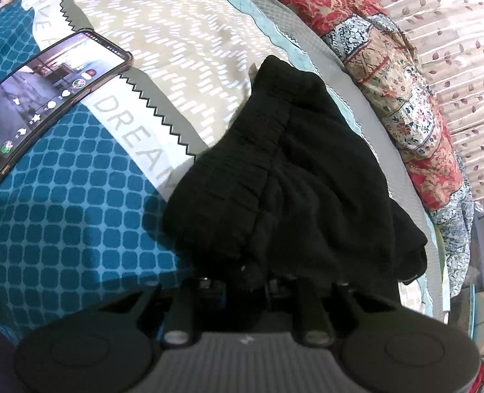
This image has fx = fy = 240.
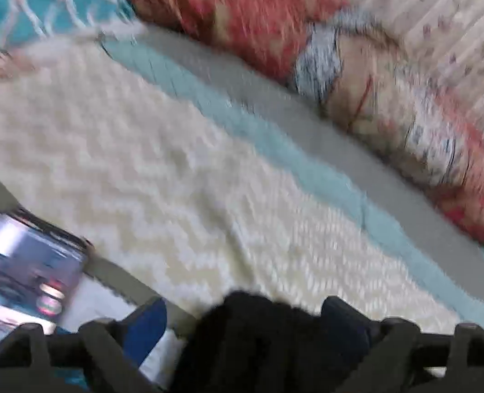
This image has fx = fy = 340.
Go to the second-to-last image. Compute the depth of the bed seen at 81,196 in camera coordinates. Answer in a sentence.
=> The photo places the bed seen at 81,196 at a depth of 11.6cm.
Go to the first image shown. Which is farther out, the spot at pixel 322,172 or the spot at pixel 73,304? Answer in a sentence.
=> Measured from the camera, the farther of the spot at pixel 322,172 and the spot at pixel 73,304 is the spot at pixel 322,172.
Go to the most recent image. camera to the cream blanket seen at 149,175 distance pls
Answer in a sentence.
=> The cream blanket seen at 149,175 appears at a camera distance of 30.5cm.
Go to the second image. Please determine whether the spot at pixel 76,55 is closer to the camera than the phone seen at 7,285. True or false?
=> False.
